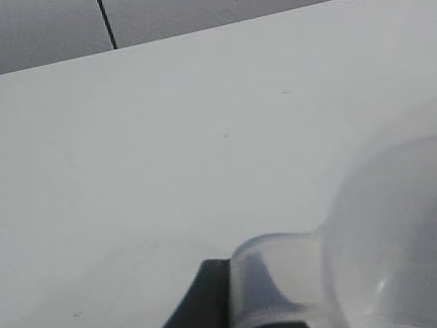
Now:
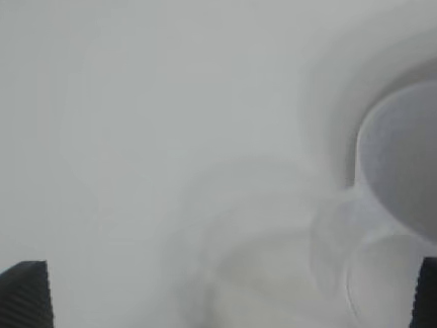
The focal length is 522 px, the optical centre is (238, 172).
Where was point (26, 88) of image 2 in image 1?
[41, 180]
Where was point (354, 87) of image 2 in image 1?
[400, 189]
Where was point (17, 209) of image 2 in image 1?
out of view
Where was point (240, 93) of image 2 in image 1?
[268, 192]
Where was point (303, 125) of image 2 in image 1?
[340, 235]
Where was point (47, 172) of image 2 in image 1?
[50, 284]
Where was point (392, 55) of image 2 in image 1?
out of view
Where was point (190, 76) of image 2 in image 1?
[215, 169]
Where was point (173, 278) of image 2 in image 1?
out of view
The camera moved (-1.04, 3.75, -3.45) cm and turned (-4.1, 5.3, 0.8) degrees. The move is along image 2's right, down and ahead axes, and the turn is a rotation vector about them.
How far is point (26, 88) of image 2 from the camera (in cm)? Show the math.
Match in image 1: (41, 180)
Lens distortion: small
With the camera's turn undone = (41, 180) rotated by (4.1, -5.3, -0.8) degrees = (-17, 145)
Parallax in y = 145 − 88 = 57 px
Pixels from centre = 145 − 172 = -27 px
Depth = (focal length × move down − pixels from centre × move ahead) ÷ parallax = (522 × 3.75 − (-27) × (-3.45)) ÷ 57 = (1957.5 − 93.15) ÷ 57 = 1864.35 ÷ 57 = 32.7 cm
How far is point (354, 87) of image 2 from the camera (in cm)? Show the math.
Match in image 1: (400, 189)
Lens distortion: small
With the camera's turn undone = (400, 189) rotated by (4.1, -5.3, -0.8) degrees = (348, 150)
Parallax in y = 150 − 87 = 63 px
Pixels from centre = 150 − 172 = -22 px
Depth = (focal length × move down − pixels from centre × move ahead) ÷ parallax = (522 × 3.75 − (-22) × (-3.45)) ÷ 63 = (1957.5 − 75.9) ÷ 63 = 1881.6 ÷ 63 = 29.9 cm
